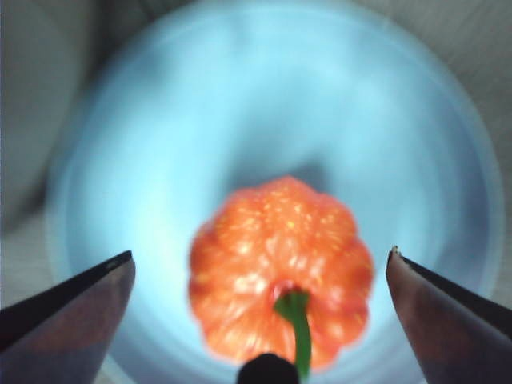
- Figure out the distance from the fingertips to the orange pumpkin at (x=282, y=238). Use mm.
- Roughly 11 millimetres.
